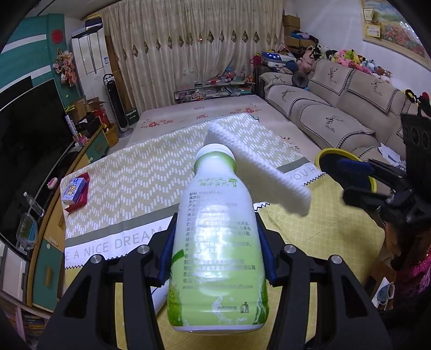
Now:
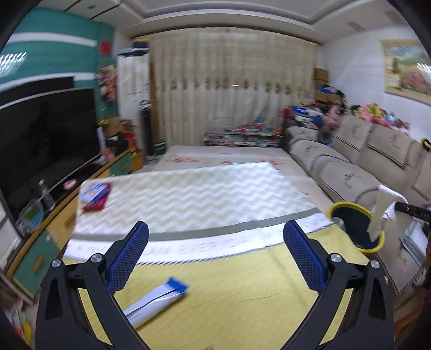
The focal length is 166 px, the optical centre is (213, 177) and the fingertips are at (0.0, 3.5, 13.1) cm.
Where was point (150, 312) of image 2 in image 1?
[160, 301]
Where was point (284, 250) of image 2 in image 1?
[276, 209]
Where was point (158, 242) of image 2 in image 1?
[148, 225]
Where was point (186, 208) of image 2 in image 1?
[168, 179]
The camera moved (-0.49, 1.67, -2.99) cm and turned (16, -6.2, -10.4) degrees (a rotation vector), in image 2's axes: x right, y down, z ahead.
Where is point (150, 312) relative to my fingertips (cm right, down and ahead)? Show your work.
Same point in image 1: (160, 301)
Lens distortion: too large to triangulate
Depth by eye ≈ 15.3 cm
Right of the camera ≈ -8.3 cm
Down from the camera ≈ 17.7 cm
Offset = (right, down, depth) - fingertips = (-8.3, 17.7, 15.3) - (0.0, 3.5, 13.1) = (-8.3, 14.2, 2.2) cm
Between the fingers? no
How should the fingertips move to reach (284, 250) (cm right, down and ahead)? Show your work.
Same point in image 1: (276, 209)
Lens distortion: too large to triangulate
Depth by eye ≈ 27.2 cm
Right of the camera ≈ 13.3 cm
Down from the camera ≈ 13.7 cm
Offset = (right, down, depth) - fingertips = (13.3, 13.7, 27.2) - (0.0, 3.5, 13.1) = (13.3, 10.2, 14.1) cm
Between the fingers? no
